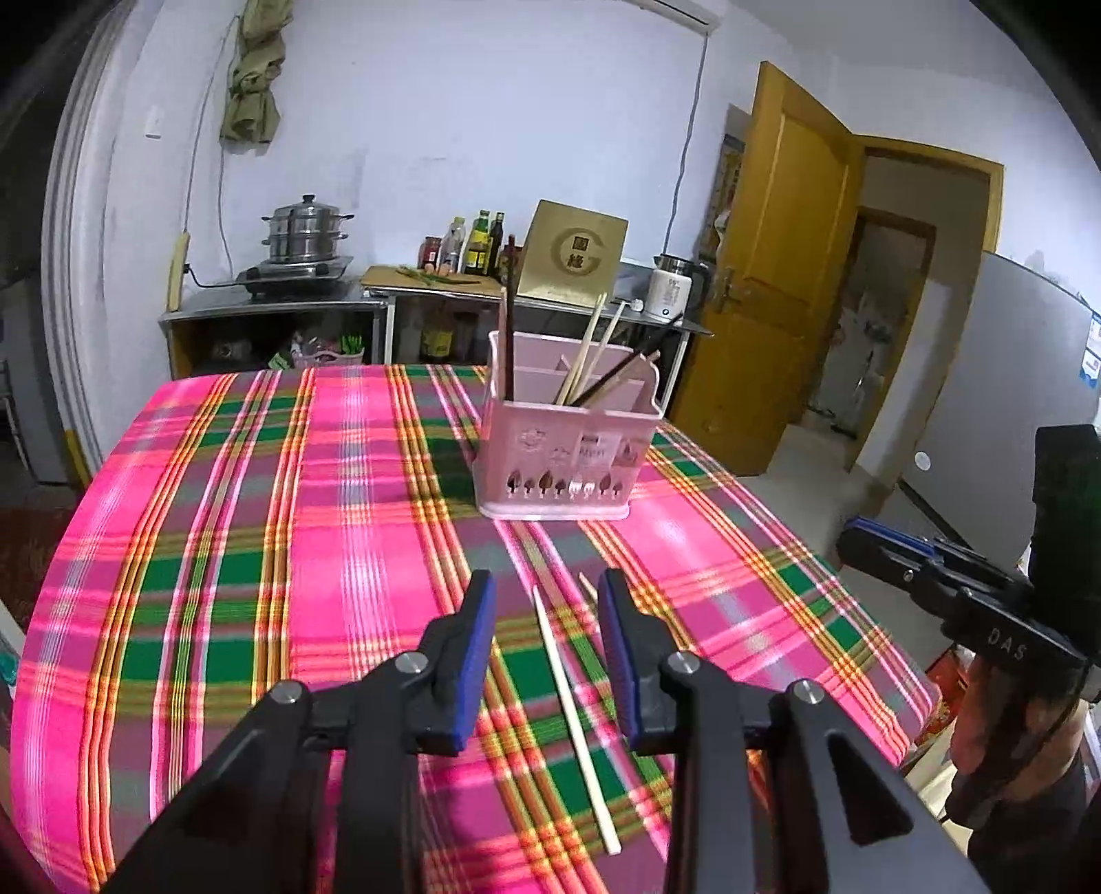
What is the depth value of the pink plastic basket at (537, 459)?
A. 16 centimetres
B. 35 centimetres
B
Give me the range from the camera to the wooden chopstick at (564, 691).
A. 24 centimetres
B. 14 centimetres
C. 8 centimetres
A
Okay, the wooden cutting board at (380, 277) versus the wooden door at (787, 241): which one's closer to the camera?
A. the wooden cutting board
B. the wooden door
A
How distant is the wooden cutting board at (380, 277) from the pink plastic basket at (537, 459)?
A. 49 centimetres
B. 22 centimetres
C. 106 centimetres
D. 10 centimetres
C
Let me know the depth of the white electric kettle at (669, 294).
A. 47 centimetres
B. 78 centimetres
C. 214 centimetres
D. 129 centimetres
D
